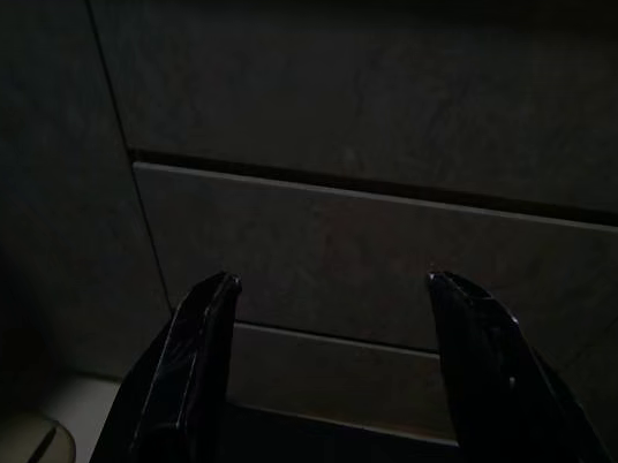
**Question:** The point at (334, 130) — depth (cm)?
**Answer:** Approximately 36.3 cm.

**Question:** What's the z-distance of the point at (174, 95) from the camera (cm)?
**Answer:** Looks like 36.2 cm.

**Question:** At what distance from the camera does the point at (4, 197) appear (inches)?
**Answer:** Somewhere near 19.3 in.

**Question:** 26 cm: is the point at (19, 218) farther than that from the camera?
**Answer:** yes

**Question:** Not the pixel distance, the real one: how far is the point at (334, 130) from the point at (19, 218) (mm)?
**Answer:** The distance is about 378 mm.

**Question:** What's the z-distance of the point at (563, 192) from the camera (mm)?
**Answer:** It's about 375 mm away.

